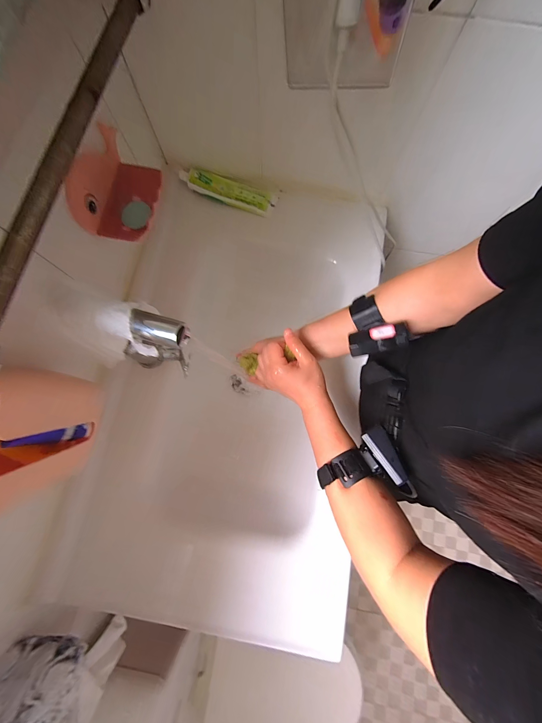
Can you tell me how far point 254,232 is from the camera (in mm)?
562

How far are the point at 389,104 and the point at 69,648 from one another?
3.140 feet

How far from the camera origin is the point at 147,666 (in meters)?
0.539

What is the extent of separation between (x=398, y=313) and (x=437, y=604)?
0.287 metres

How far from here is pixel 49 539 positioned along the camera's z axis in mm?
433

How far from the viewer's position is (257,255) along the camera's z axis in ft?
1.885

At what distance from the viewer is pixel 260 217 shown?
55.7 centimetres

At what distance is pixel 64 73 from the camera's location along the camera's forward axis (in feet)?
1.111

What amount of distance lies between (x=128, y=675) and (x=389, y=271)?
106.2 centimetres

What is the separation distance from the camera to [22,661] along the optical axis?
367 millimetres

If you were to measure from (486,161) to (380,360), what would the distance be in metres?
0.457

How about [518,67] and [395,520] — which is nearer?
[395,520]

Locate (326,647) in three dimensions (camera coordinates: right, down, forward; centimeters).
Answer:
(8.4, 43.0, 39.9)

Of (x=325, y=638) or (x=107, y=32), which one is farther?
(x=325, y=638)

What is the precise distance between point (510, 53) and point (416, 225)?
0.972ft

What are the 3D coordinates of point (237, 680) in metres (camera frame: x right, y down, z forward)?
(-0.096, 0.922, 0.767)

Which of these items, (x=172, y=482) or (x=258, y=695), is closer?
(x=172, y=482)

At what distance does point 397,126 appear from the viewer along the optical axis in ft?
1.441

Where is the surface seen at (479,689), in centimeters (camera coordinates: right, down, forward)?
(13.4, 21.0, 17.0)

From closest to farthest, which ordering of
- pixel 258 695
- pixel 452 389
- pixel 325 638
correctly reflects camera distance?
pixel 452 389 < pixel 325 638 < pixel 258 695

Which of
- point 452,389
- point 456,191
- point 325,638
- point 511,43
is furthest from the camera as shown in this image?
point 456,191

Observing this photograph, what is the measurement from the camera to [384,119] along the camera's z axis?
429mm

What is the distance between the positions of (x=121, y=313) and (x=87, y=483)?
425 mm
